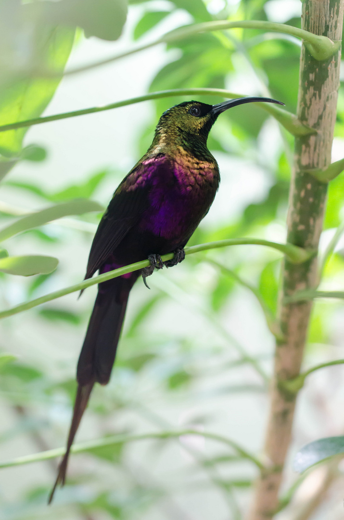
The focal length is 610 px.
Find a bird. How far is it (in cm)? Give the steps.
Pixel: (145, 233)
Opposite edges: (48, 501), (201, 102)
Size in pixels = sqrt((201 - 48)^2 + (501 - 102)^2) = 427 px
Real size ≈ 21.0 cm
Distance from the camera = focal length * real size / size in pixels = 610 * 21.0 / 427 = 30.0 cm
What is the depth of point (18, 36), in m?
0.219
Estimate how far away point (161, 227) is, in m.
0.294
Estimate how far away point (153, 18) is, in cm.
40.1
